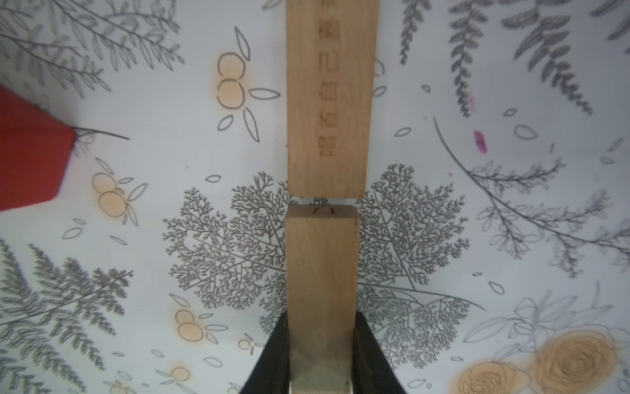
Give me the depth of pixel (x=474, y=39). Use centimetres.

approx. 7cm

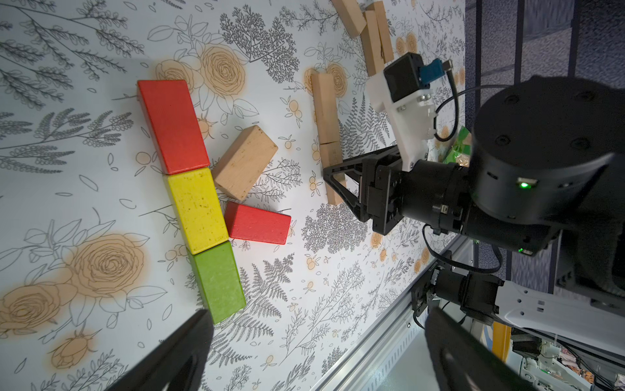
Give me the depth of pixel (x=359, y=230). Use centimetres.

approx. 34cm

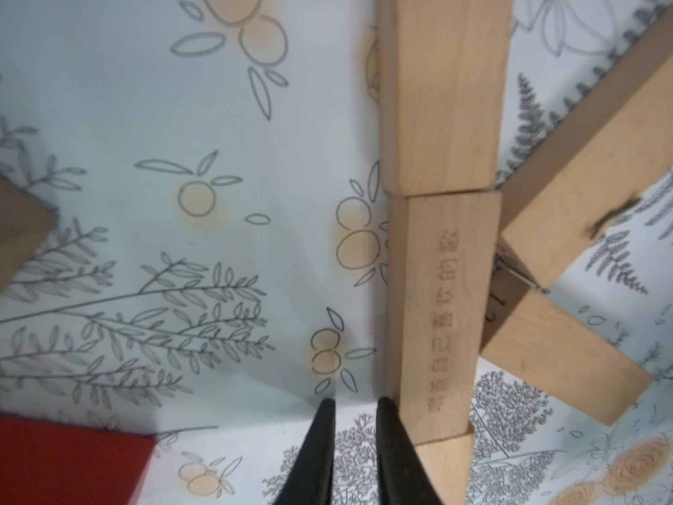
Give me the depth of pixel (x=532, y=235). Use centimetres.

approx. 7cm

